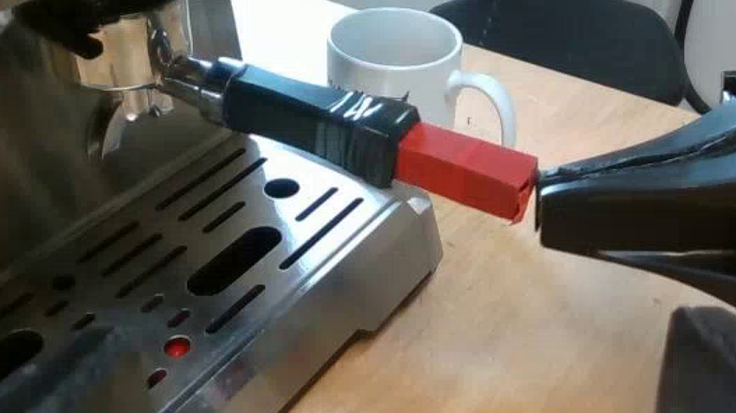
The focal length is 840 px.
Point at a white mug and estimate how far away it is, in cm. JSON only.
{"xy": [398, 53], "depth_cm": 54.3}
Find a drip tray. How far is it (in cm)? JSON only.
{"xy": [249, 264], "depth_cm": 40.6}
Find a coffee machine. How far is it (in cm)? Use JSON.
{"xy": [144, 271], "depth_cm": 38.5}
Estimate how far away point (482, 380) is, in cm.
41.3
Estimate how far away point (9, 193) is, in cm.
36.7
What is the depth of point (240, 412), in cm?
34.2
